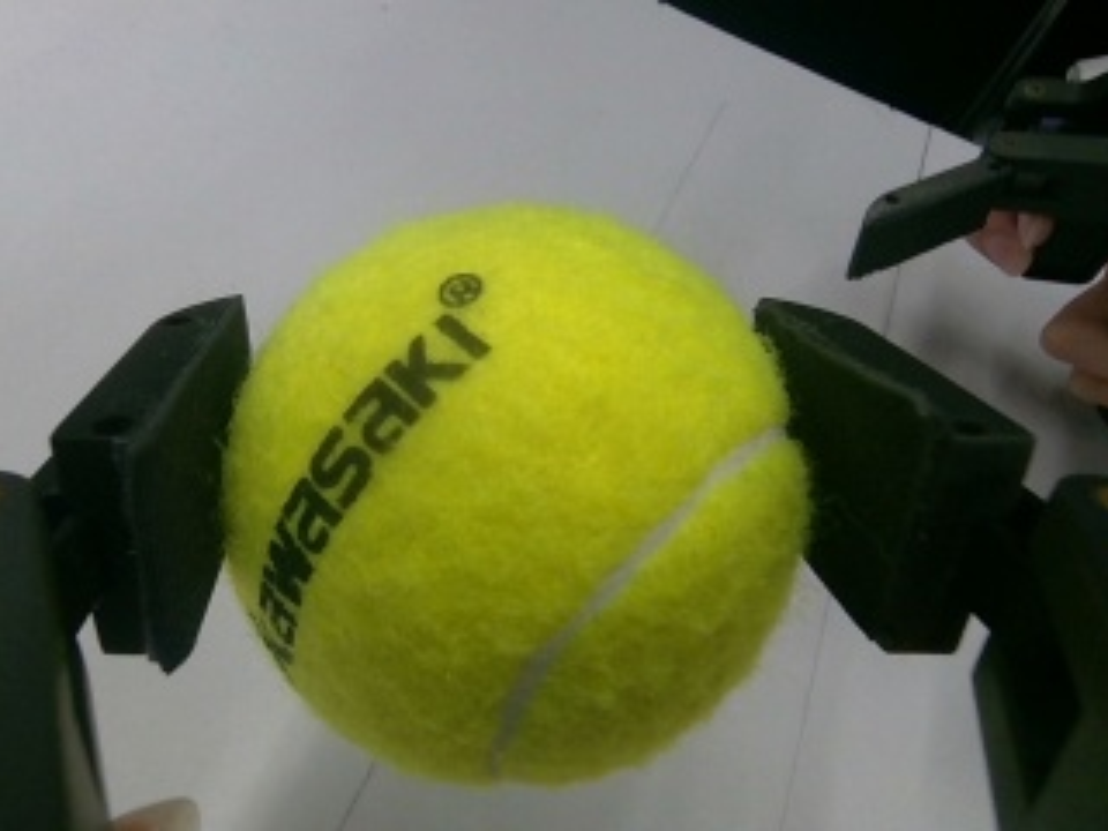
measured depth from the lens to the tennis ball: 7.0 centimeters
